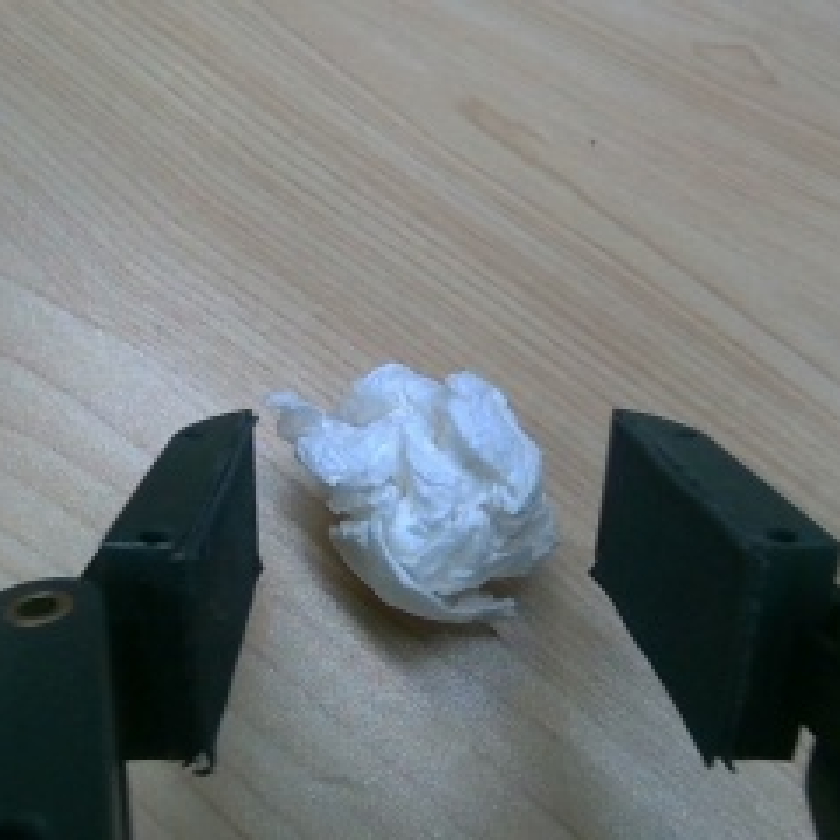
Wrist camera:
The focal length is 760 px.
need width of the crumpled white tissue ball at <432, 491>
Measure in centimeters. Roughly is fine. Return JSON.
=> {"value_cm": 3}
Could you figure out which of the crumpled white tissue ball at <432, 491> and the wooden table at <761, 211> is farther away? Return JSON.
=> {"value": "wooden table"}
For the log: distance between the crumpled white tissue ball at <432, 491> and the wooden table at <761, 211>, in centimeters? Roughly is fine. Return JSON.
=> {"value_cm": 11}
